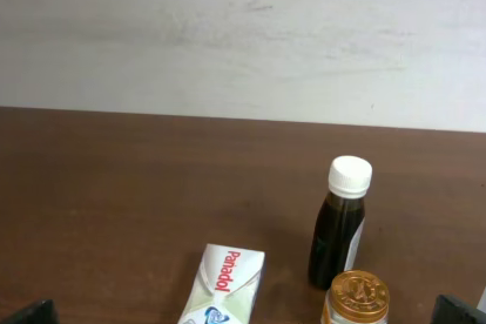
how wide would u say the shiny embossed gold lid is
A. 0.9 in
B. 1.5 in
B.

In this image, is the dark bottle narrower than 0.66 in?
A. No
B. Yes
A.

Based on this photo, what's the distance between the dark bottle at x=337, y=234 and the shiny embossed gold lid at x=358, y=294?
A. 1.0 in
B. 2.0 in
B.

